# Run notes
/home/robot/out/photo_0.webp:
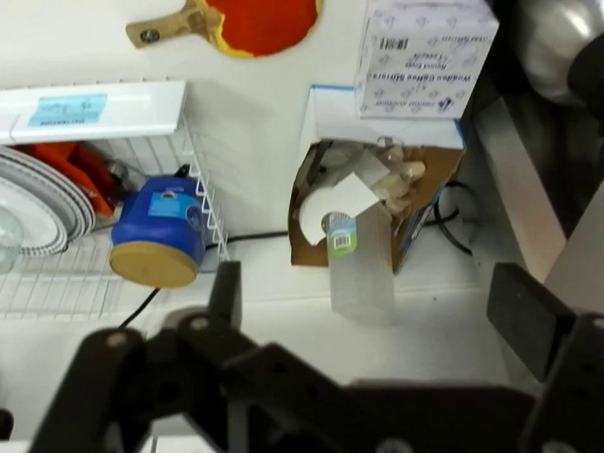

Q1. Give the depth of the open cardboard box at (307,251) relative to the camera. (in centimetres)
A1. 89.4 cm.

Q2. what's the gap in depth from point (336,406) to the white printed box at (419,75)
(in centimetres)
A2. 53.8 cm.

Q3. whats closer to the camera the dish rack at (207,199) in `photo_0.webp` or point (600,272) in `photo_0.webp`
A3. Point (600,272) in `photo_0.webp`.

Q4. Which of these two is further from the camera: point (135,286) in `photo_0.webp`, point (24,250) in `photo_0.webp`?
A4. Point (135,286) in `photo_0.webp`.

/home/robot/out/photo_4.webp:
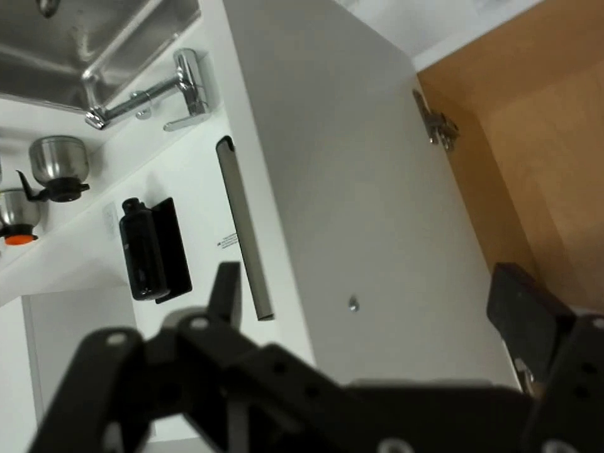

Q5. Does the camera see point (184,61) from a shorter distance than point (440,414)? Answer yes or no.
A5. No.

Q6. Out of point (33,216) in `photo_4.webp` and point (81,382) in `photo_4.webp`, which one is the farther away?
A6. Point (33,216) in `photo_4.webp`.

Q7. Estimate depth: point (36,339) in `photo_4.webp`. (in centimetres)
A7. 109.8 cm.

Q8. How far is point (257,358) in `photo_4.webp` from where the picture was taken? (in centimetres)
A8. 9.4 cm.

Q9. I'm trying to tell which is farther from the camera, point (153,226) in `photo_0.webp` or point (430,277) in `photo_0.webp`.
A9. Point (430,277) in `photo_0.webp`.

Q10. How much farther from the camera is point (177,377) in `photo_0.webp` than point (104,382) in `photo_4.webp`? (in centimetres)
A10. 2.1 cm.

